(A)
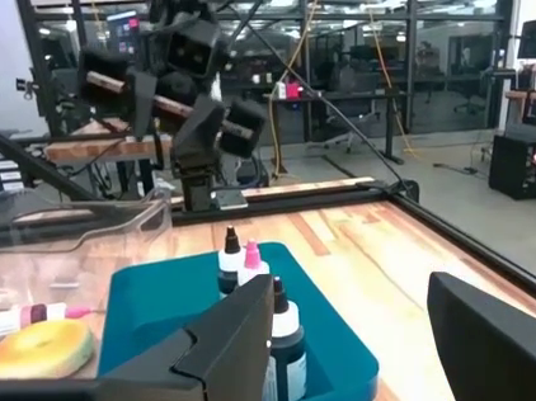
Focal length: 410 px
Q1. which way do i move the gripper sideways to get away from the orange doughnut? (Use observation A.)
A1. right

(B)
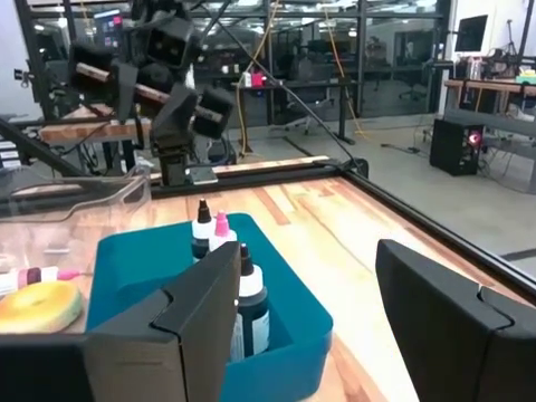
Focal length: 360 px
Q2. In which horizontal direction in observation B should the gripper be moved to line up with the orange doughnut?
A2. left

